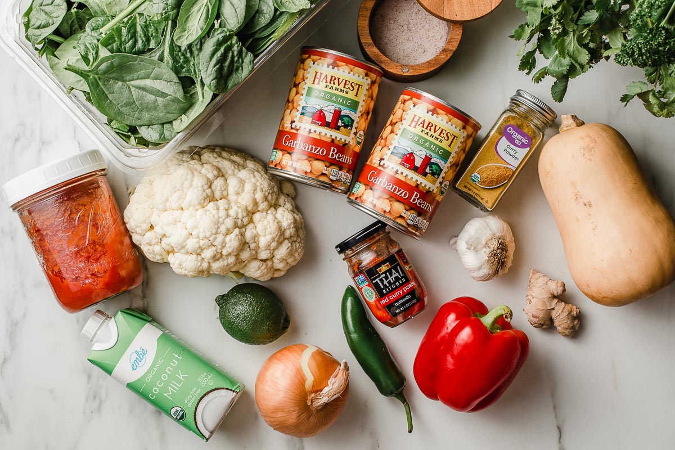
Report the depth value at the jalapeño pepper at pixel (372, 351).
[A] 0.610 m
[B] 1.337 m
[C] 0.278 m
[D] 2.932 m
A
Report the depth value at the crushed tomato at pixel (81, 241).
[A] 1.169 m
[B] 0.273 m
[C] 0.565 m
C
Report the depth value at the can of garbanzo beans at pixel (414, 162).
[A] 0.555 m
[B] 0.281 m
A
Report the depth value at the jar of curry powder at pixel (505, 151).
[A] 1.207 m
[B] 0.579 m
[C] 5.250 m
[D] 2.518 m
B
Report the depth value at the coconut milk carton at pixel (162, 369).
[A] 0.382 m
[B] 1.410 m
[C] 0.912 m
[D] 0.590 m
D
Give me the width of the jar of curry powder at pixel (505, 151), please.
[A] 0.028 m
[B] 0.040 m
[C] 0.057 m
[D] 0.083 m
B
